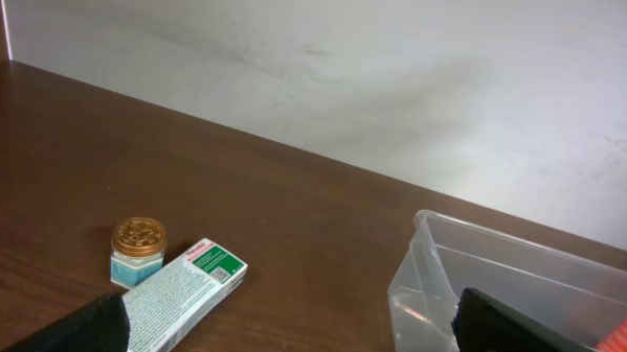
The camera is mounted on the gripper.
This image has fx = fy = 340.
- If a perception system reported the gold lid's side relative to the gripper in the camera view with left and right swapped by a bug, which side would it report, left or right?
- Right.
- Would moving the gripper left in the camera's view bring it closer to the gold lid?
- Yes.
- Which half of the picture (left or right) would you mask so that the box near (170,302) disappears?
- Left.
